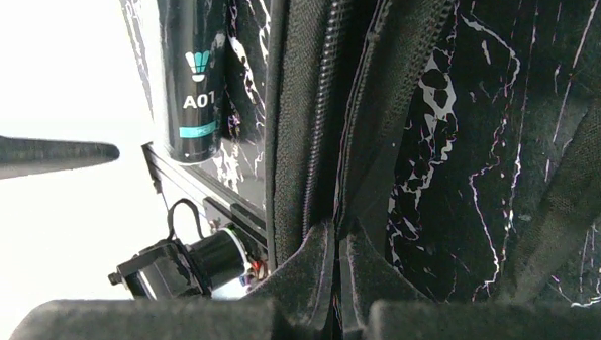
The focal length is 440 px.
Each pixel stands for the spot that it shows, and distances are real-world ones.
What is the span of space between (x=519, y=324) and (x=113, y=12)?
753 mm

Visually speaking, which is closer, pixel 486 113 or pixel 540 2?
pixel 540 2

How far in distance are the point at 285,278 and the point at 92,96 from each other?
27.53 inches

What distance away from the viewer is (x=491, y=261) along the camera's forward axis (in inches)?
9.49

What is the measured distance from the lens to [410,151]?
10.40 inches

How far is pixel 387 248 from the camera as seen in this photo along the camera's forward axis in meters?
0.32

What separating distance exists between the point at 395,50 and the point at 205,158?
39.5cm

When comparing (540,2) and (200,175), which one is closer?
(540,2)

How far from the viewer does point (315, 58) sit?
0.10 m

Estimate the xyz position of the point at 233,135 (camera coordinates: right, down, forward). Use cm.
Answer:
(-6.9, -3.6, 47.1)

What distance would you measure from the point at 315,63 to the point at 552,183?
5.88 inches

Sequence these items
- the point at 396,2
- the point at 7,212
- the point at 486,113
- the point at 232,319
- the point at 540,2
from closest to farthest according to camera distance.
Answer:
the point at 232,319, the point at 396,2, the point at 540,2, the point at 486,113, the point at 7,212

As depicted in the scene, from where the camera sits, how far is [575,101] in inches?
6.76

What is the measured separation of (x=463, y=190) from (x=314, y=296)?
0.601 ft

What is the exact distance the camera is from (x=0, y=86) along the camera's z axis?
62.6 cm

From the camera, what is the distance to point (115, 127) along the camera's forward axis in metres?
0.73

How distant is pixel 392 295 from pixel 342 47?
5.5cm

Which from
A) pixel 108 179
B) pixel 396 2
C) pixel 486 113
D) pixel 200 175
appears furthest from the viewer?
pixel 108 179

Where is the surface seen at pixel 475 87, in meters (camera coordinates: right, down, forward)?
(0.087, -0.041, 0.209)

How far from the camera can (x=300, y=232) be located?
0.13 metres

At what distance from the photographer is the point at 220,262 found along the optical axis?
1.725 ft

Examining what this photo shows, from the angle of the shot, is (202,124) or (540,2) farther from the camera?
(202,124)

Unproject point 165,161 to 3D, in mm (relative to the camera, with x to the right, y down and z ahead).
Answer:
(-217, -13, 733)
